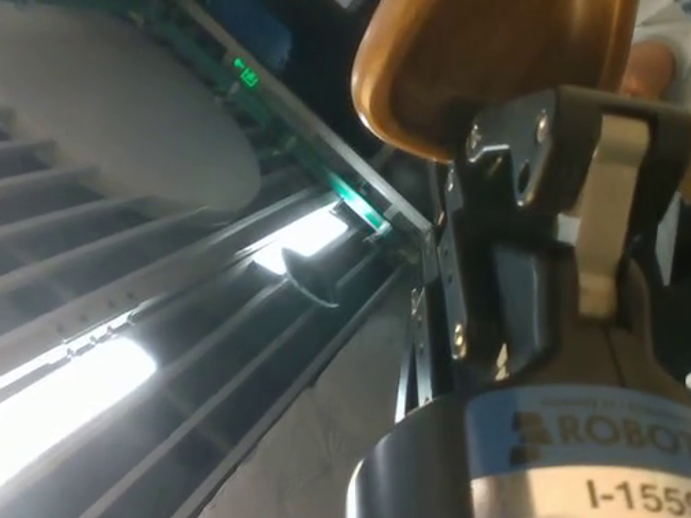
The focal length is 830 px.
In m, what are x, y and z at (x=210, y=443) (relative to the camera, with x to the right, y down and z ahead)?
(-0.446, 0.610, 2.776)

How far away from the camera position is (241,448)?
2766mm

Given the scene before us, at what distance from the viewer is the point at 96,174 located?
3.38 m

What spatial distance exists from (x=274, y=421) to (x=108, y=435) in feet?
2.04

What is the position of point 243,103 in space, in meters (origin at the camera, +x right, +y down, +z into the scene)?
(-0.569, -0.869, 4.677)

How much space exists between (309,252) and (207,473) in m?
1.42

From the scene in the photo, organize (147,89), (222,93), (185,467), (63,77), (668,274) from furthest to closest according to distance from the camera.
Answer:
(222,93)
(147,89)
(63,77)
(668,274)
(185,467)

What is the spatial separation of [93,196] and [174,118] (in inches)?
32.23

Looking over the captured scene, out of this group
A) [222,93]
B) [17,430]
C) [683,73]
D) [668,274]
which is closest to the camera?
[683,73]

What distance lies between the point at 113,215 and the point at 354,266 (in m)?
1.29

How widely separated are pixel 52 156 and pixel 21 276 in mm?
849

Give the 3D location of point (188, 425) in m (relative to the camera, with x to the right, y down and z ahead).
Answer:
(-0.506, 0.538, 2.714)

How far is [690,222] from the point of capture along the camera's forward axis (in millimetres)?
3261

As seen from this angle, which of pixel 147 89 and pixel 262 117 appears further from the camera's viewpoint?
pixel 262 117

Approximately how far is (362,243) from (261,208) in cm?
65.0

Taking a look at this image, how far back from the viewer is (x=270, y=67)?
469.0cm

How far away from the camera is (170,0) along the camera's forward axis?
464.3 cm

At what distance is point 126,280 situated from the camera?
8.952 ft

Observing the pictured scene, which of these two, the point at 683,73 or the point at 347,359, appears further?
the point at 347,359

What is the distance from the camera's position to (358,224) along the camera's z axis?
4589mm

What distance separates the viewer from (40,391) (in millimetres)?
2286

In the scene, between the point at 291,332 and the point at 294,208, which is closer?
the point at 291,332

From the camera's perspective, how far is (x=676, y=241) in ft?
10.81
